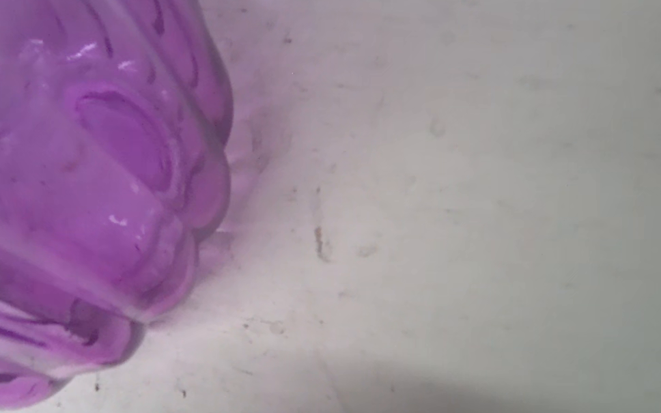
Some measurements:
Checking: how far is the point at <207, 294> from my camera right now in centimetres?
11 centimetres
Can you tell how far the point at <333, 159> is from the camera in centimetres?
12 centimetres
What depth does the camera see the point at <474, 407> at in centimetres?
11 centimetres
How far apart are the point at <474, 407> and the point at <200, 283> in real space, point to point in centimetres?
7 centimetres
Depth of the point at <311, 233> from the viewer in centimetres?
12 centimetres
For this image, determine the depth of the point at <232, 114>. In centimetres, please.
12 centimetres
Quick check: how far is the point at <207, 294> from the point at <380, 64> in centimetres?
7 centimetres
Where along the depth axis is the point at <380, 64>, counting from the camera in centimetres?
13 centimetres
